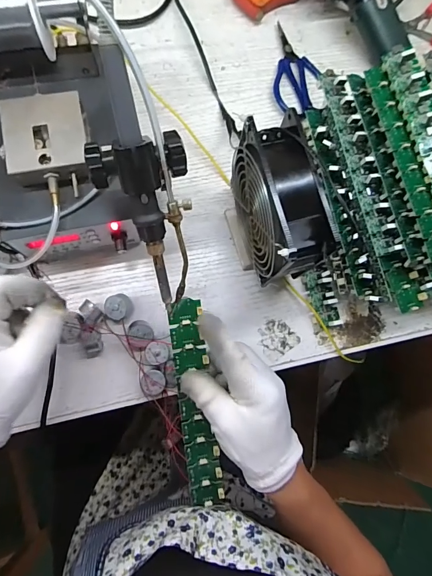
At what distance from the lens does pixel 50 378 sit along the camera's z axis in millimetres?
338

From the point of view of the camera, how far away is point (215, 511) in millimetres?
314

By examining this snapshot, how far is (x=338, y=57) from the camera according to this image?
44.4 cm

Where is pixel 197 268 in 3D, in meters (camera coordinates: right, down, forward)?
(-0.020, -0.021, 0.384)

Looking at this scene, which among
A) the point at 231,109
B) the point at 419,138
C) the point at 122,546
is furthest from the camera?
the point at 231,109

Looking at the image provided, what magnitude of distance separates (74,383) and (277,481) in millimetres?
205

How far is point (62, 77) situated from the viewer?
0.324 meters

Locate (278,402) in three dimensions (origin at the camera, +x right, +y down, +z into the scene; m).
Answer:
(0.052, 0.095, 0.300)

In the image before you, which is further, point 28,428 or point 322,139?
point 322,139

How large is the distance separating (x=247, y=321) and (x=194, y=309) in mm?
84

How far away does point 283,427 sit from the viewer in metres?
0.302

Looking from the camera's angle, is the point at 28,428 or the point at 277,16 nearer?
the point at 28,428

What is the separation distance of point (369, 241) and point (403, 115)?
0.406ft

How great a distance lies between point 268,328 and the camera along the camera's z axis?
0.377 meters

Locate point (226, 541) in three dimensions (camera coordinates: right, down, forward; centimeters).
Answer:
(0.8, 20.8, 29.6)

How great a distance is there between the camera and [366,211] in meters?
0.349

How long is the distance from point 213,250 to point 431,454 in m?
0.789

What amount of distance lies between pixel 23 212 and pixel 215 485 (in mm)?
301

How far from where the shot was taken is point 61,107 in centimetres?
29.8

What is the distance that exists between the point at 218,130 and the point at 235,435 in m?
0.322

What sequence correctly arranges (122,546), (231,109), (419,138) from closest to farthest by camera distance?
(122,546)
(419,138)
(231,109)

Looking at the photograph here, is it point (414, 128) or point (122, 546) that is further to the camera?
point (414, 128)

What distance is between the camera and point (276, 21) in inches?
17.41
